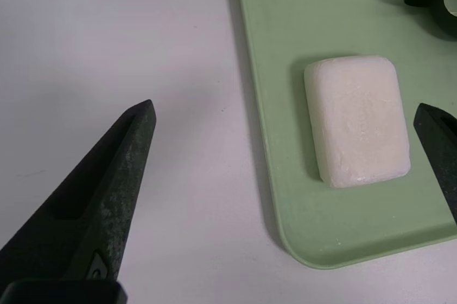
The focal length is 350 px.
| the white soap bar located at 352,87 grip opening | 0.06 meters |
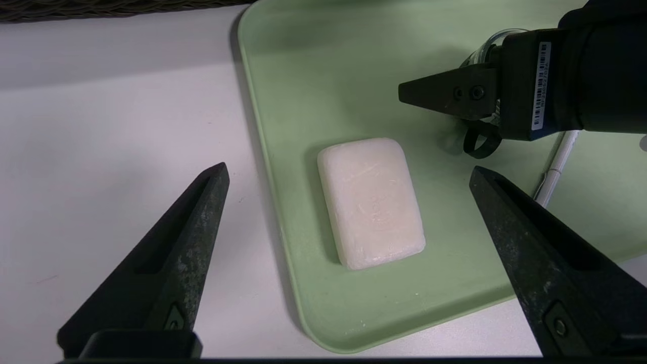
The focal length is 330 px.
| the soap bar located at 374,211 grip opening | 0.06 meters |
